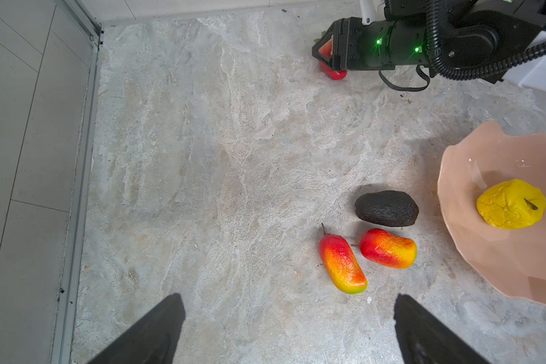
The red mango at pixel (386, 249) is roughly 1.7 inches across.
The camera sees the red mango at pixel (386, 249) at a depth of 12.6 inches.
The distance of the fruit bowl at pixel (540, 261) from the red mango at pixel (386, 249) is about 9.6 inches.
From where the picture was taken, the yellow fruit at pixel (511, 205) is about 13.1 inches away.
